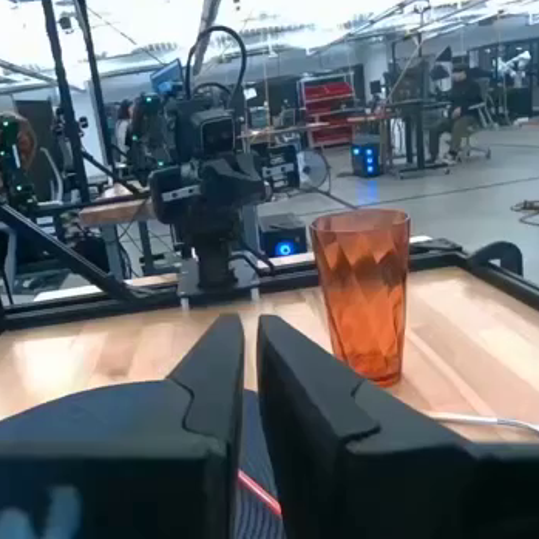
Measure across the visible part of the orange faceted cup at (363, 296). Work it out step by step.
Physical size: about 7.9 cm
Endpoints: (323, 295), (405, 298)
Size in pixels = sqrt((405 - 323)^2 + (298 - 295)^2) = 82 px
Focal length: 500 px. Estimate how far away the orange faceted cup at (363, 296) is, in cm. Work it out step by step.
Depth = focal length * physical size / size in pixels = 500 * 7.9 / 82 = 48.2 cm
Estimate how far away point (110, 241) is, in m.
2.08
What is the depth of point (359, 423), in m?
0.06
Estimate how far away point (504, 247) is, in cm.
72.6
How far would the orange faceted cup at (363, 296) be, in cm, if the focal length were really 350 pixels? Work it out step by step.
Depth = focal length * physical size / size in pixels = 350 * 7.9 / 82 = 33.7 cm
